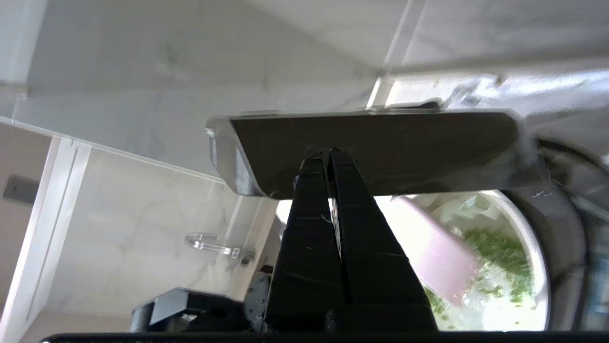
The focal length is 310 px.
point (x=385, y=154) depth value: 17 centimeters
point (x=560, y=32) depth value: 39 centimeters
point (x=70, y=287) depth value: 116 centimeters
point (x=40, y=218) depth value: 95 centimeters
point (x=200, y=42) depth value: 69 centimeters
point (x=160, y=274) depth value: 130 centimeters
